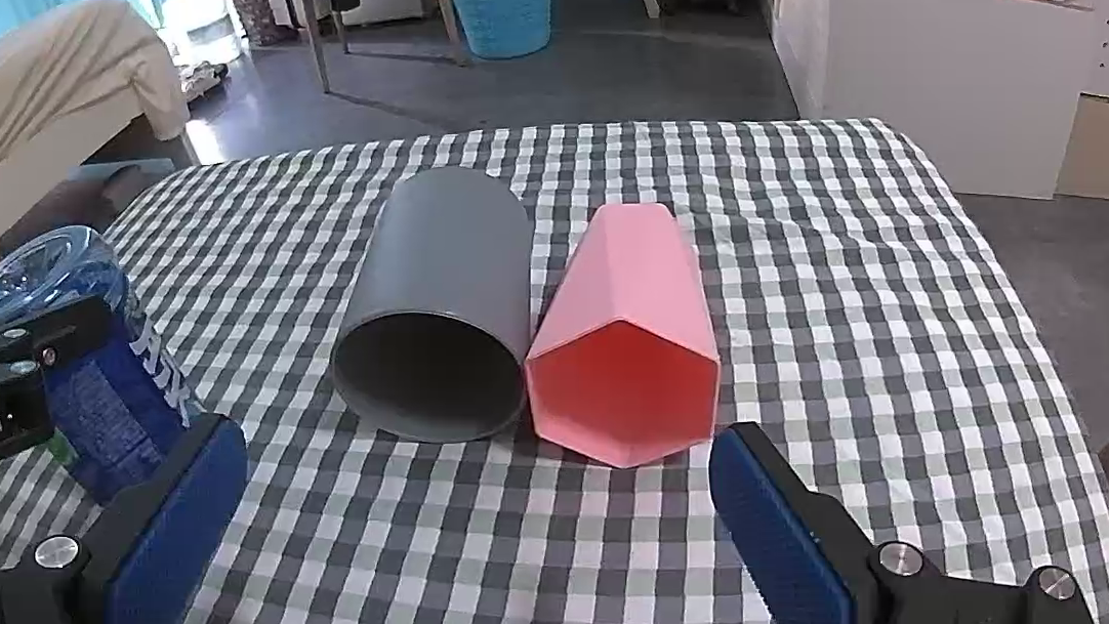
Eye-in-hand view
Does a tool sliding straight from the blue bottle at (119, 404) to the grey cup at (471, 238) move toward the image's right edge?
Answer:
yes
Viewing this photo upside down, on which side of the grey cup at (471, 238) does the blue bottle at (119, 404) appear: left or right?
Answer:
right
